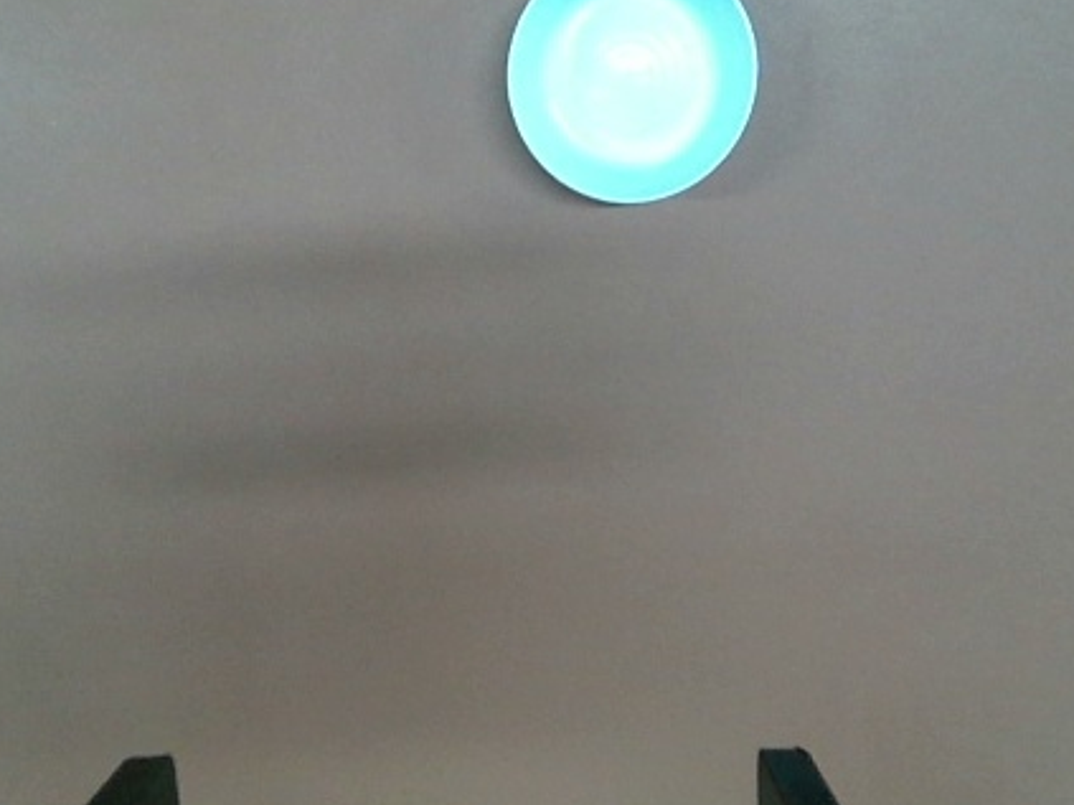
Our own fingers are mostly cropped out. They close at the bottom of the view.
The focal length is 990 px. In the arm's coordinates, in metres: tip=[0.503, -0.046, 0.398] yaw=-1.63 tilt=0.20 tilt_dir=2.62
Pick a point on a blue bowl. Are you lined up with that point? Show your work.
Blue bowl: at (633, 64)
Going straight down, the gripper lands at: (571, 307)
Error right in the image ≈ 0.031 m
Error up in the image ≈ 0.128 m
Image right, in the arm's axes = (cos(yaw), sin(yaw)) = (cos(-1.63), sin(-1.63)) = (-0.059, -0.998)
Image up, in the arm's axes = (-sin(yaw), cos(yaw)) = (0.998, -0.059)
Move = error right × image right + error up × image up = 0.031 × (-0.059, -0.998) + 0.128 × (0.998, -0.059) = (0.126, -0.038) m
New position = tip + move = (0.503, -0.046) + (0.126, -0.038) = (0.629, -0.084) m
Length of the move = √(0.126² + (-0.038)²) = 0.132 m
Lined up (within 0.02 m)? 0.132 ≥ 0.02, so no
